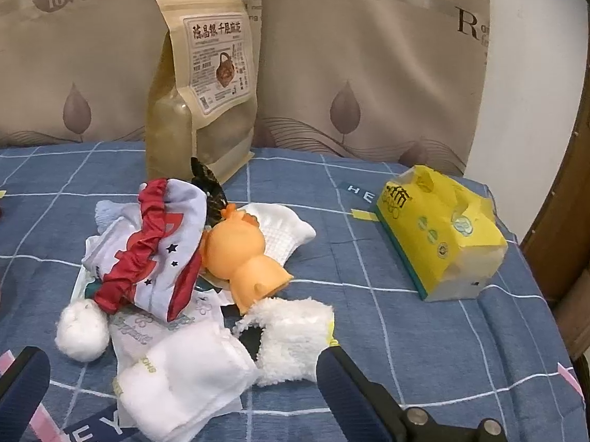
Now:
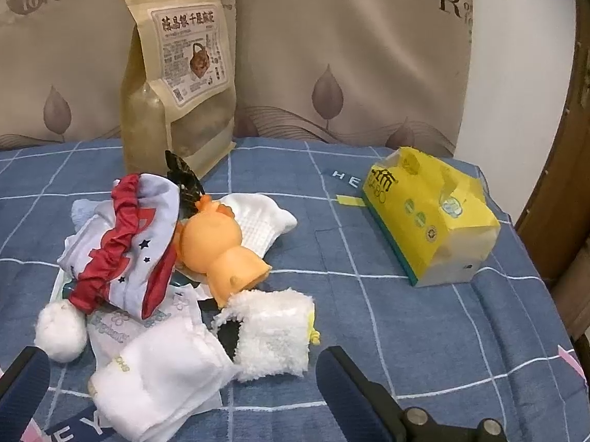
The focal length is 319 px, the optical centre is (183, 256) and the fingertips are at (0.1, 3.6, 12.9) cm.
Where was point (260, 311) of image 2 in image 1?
[283, 318]
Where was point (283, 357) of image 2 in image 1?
[303, 363]
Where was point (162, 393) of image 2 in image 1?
[188, 394]
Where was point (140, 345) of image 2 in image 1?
[167, 347]
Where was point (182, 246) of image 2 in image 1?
[206, 252]
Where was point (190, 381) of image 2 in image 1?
[217, 383]
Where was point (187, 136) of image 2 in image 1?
[210, 143]
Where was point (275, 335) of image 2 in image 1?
[297, 342]
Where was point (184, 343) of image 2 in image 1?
[213, 346]
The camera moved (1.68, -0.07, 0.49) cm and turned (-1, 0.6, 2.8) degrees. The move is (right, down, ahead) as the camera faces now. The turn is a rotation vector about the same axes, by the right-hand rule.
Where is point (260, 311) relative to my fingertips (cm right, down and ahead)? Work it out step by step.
Match in image 1: (283, 318)
Lens distortion: too large to triangulate
Depth ≈ 19.5 cm
Right of the camera = (x − centre x) × depth / focal length = (260 − 183) × 19.5 / 319 = 4.7 cm
Down from the camera = (y − centre y) × depth / focal length = (311 − 256) × 19.5 / 319 = 3.4 cm
Offset = (right, down, depth) − fingertips = (4.7, 3.4, 19.5) − (0.1, 3.6, 12.9) = (4.6, -0.2, 6.6) cm
Between the fingers? no
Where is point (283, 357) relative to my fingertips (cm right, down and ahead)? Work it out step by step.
Match in image 1: (303, 363)
Lens distortion: too large to triangulate
Depth ≈ 18.6 cm
Right of the camera ≈ 6.2 cm
Down from the camera ≈ 6.3 cm
Offset = (right, down, depth) − fingertips = (6.2, 6.3, 18.6) − (0.1, 3.6, 12.9) = (6.1, 2.7, 5.7) cm
Between the fingers? no
